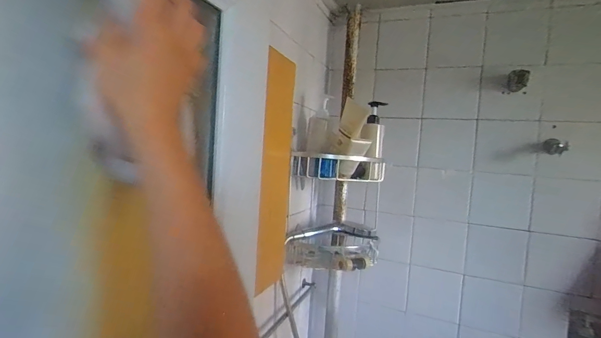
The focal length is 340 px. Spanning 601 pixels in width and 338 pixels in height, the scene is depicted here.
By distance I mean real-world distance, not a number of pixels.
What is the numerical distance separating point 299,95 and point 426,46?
16.26 inches

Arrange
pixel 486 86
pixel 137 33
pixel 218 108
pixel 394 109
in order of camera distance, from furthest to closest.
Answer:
1. pixel 394 109
2. pixel 486 86
3. pixel 218 108
4. pixel 137 33

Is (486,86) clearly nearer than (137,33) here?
No

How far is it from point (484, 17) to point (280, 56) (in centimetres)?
59.4

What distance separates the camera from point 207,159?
1.419 ft

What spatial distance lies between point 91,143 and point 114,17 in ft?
0.344

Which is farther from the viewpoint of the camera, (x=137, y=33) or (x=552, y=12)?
(x=552, y=12)

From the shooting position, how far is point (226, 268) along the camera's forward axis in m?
0.278

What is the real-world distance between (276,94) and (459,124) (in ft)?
1.775

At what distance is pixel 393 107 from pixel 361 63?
16.9 centimetres

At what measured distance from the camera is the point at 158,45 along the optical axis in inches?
11.48

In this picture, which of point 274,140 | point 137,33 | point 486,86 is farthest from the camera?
point 486,86

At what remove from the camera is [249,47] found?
0.461 m

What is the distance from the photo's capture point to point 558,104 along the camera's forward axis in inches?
33.07

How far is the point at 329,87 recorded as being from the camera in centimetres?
105.7

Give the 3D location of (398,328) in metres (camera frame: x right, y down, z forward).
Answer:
(0.306, 0.502, 1.059)

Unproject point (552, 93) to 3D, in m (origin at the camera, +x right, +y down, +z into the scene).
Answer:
(0.631, -0.190, 0.844)

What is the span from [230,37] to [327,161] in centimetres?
44.2

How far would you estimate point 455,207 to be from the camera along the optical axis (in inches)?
38.95

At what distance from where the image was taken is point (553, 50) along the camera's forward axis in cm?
84.0

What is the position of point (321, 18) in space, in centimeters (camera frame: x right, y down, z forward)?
(6.3, -45.9, 103.2)

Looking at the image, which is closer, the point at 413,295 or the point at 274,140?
the point at 274,140

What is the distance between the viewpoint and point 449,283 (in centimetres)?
98.1
